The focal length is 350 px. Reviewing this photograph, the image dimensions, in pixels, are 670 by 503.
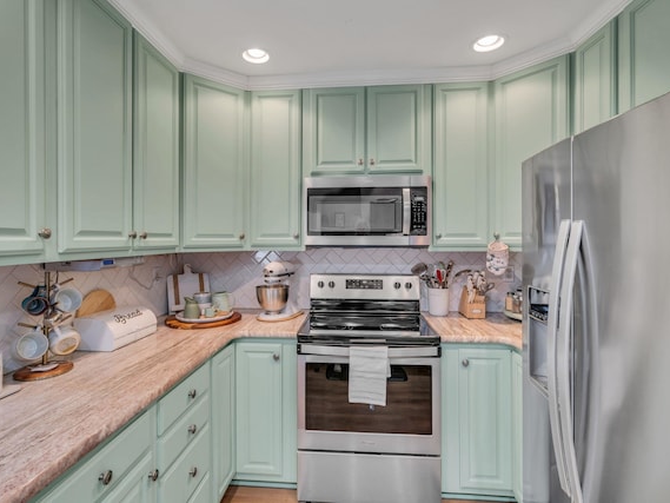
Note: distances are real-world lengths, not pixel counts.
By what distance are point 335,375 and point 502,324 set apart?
1.05 metres

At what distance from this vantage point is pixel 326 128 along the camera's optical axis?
2224mm

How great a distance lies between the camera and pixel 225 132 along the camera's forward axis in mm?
2171

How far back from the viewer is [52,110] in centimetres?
112

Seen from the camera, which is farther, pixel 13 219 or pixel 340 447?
pixel 340 447

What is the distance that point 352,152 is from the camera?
7.28 feet

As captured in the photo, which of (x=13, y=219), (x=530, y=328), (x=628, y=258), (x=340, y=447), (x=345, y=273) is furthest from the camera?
(x=345, y=273)

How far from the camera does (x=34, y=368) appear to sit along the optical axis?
4.18 ft

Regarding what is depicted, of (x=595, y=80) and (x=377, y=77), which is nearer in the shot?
(x=595, y=80)

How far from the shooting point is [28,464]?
2.53 ft

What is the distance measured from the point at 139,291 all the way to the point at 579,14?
107 inches

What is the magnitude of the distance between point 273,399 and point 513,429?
4.17 ft

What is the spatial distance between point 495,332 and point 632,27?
1.47 m

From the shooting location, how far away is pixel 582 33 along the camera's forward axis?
1.77 metres

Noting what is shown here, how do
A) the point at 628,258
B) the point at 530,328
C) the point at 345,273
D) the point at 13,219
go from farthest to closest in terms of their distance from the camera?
the point at 345,273
the point at 530,328
the point at 13,219
the point at 628,258

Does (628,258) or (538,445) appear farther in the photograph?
(538,445)

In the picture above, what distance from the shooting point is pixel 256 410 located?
198cm

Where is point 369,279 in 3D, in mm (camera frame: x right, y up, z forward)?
(220, -182, 2291)

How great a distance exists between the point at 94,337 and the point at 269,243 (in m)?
1.06

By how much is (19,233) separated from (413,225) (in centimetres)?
180

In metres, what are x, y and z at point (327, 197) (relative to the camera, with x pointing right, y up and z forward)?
(-0.04, 0.33, 2.17)

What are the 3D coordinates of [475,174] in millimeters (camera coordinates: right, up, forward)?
(849, 464, 2171)

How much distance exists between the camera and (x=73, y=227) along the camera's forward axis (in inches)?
47.6
